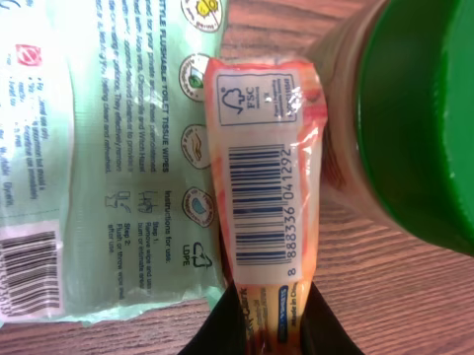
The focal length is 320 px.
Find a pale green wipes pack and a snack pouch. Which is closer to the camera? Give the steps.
Pale green wipes pack: pixel (93, 220), depth ≈ 8.9 cm
Snack pouch: pixel (266, 105), depth ≈ 6.4 cm
Compare the depths: 6.4 < 8.9
Answer: snack pouch
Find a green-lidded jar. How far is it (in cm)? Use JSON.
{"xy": [459, 78], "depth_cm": 4.6}
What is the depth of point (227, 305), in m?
0.07
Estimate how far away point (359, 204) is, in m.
0.07
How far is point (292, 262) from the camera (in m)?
0.07
